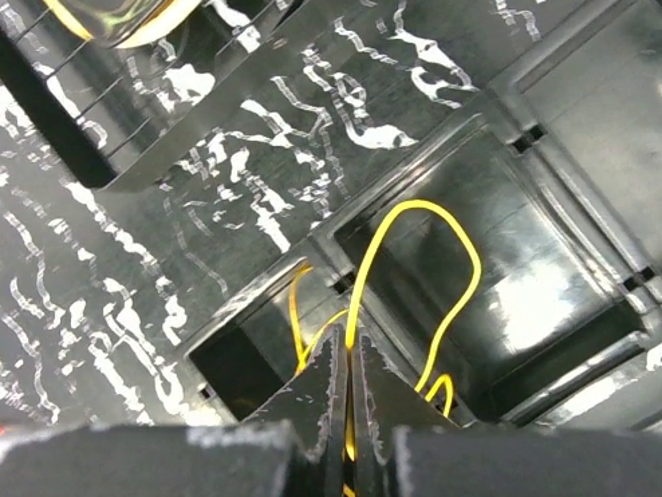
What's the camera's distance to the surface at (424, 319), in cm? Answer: 35.7
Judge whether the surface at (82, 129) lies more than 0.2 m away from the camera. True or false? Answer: True
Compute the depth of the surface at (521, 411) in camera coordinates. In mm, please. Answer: 311
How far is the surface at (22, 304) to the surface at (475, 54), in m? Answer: 0.409
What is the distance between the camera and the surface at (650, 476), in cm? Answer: 3.1
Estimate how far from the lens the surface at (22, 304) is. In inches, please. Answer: 17.7
